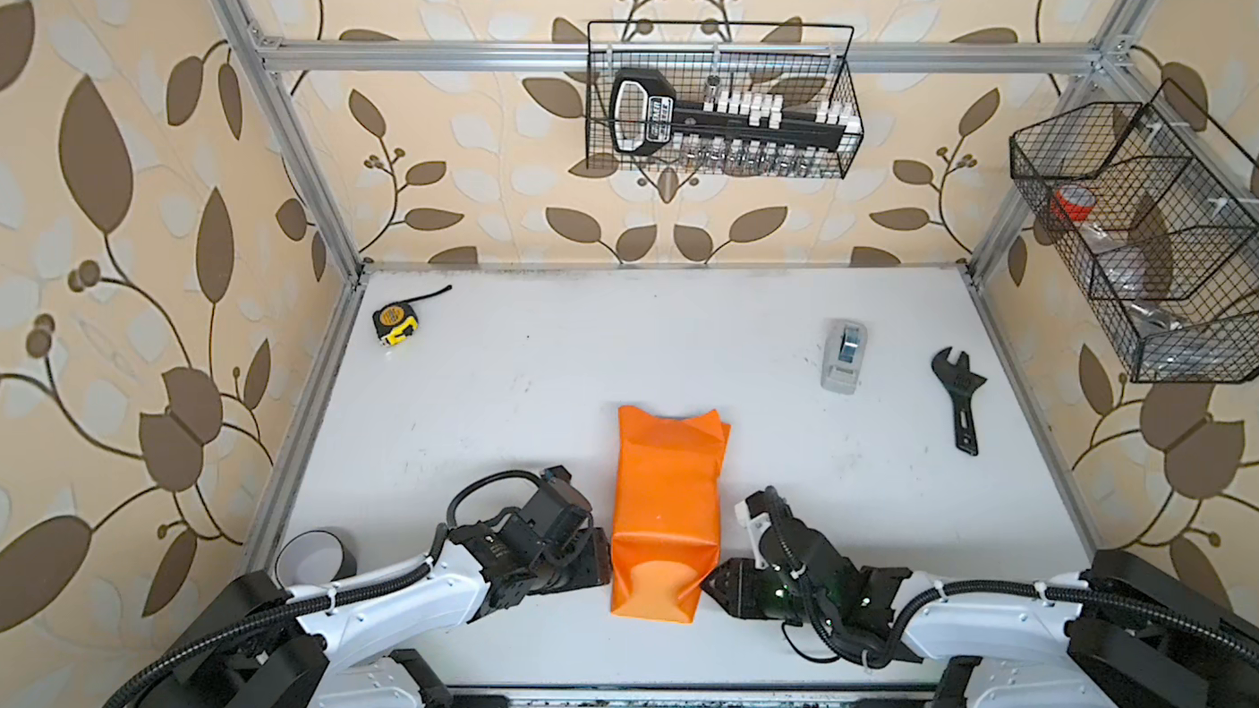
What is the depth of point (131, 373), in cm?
73.1
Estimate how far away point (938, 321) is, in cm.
114.7
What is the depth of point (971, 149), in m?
1.064
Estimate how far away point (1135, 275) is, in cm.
80.4
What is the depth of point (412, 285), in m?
1.216
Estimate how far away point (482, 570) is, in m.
0.602
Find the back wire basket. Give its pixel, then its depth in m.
(663, 98), 0.832 m
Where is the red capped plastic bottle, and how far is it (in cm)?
(1075, 202), 89.1 cm
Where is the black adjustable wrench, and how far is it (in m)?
(958, 376), 1.058 m
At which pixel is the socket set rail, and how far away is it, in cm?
(647, 119), 86.2 cm
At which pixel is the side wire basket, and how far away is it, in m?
(1158, 219), 0.813 m
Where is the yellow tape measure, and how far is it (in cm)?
(393, 322), 110.2 cm
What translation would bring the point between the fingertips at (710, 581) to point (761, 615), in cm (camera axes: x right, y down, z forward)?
4.8, 0.5, -9.1
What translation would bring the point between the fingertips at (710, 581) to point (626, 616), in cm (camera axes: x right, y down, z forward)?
-11.0, 4.0, -1.3
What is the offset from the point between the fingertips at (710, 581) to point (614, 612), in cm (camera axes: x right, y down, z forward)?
-12.6, 3.2, -2.1
